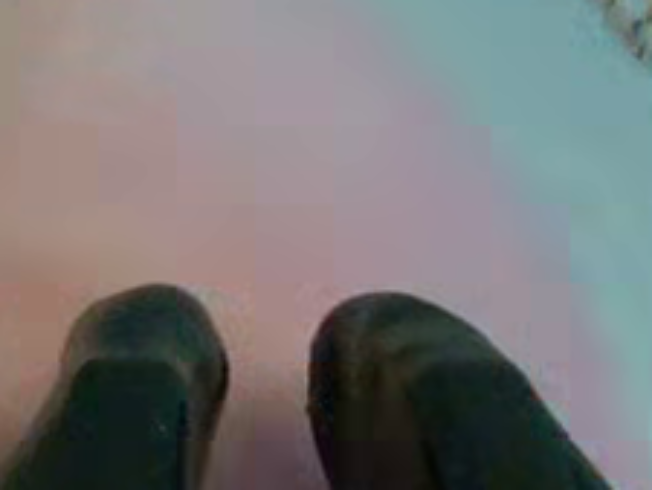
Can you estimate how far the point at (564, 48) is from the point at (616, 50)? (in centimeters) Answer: 9.1
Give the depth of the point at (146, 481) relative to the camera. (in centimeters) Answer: 6.5
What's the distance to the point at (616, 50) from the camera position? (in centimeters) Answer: 98.9
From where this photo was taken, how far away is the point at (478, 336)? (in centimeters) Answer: 9.1
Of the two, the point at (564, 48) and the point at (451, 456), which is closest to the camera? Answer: point at (451, 456)
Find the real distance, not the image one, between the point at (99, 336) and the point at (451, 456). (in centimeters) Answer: 3.2
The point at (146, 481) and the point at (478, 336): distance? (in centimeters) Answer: 3.7
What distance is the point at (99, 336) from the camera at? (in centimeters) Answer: 8.6
